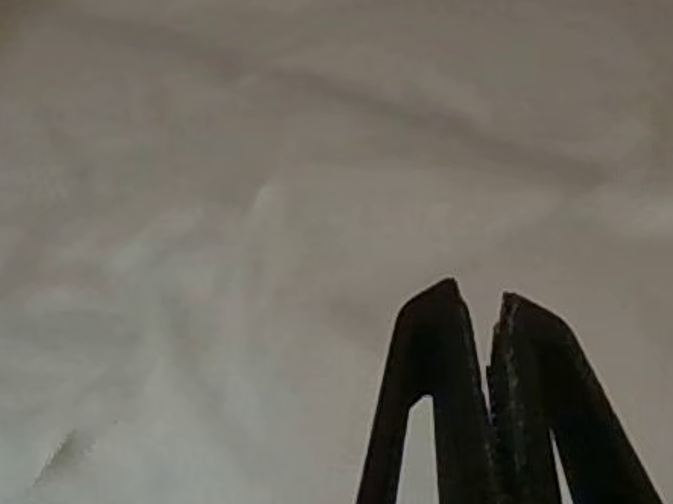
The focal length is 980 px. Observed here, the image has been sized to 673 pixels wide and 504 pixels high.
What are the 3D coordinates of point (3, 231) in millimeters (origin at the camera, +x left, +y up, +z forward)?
(199, 10, 613)

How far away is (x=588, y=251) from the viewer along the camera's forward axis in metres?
0.49

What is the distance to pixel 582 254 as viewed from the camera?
0.49 meters

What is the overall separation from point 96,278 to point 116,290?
0.02m

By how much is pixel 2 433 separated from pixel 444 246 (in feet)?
0.71

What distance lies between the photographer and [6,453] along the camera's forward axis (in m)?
0.42

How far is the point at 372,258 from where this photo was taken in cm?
45.1

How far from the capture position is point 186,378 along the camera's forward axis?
1.357 feet

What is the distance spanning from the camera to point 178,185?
0.65 m

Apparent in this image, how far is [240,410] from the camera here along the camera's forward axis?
0.41m

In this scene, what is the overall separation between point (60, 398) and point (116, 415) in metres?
0.04

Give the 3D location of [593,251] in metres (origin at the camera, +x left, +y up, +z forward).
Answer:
(-0.129, 0.000, 0.490)

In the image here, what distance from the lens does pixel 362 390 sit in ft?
1.36

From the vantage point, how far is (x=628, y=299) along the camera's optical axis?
1.561ft

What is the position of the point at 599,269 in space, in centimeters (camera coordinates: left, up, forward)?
(-13.1, -0.9, 48.4)
